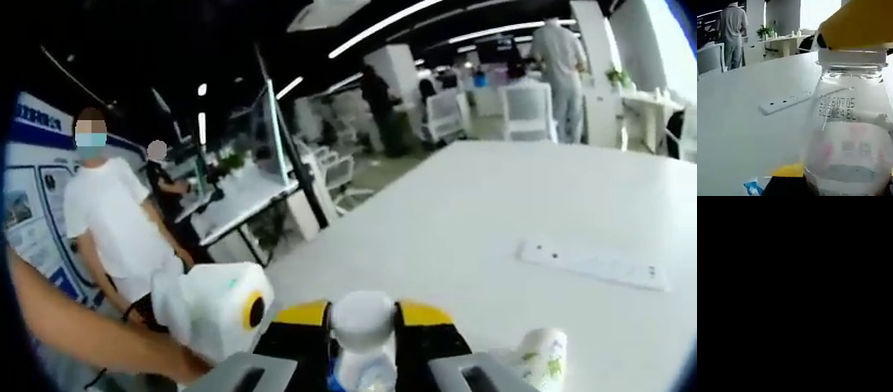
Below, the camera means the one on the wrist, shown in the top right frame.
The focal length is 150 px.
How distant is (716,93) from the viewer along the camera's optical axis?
1.653ft

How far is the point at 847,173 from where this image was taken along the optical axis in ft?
0.20

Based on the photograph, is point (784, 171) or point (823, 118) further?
point (784, 171)

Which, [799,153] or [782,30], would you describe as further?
[782,30]

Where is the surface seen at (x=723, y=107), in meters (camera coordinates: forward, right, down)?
(0.397, -0.210, 0.024)

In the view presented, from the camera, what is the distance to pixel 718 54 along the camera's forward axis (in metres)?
1.71

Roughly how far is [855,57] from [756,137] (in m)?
0.25

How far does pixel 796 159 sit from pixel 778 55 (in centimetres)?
457.0

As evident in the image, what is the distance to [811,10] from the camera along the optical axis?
3.67 m

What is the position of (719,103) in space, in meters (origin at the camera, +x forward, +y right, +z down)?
(0.427, -0.242, 0.013)

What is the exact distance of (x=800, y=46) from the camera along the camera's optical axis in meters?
2.64

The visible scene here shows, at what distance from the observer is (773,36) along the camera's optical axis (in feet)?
10.81

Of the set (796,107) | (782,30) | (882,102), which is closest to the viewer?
(882,102)

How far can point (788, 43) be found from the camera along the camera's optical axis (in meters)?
3.68

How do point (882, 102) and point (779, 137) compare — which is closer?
point (882, 102)

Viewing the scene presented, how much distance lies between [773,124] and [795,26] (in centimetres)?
478.4

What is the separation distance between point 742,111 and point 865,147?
1.138ft

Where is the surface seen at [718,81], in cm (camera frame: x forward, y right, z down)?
(63.5, -37.0, -7.4)

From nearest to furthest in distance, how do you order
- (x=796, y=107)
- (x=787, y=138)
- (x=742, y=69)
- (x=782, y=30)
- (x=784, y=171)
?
(x=784, y=171) < (x=787, y=138) < (x=796, y=107) < (x=742, y=69) < (x=782, y=30)

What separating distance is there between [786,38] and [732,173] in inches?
130.54

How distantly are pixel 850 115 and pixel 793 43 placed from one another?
364.2cm

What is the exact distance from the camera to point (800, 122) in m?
0.29

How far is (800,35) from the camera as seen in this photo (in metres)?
3.38
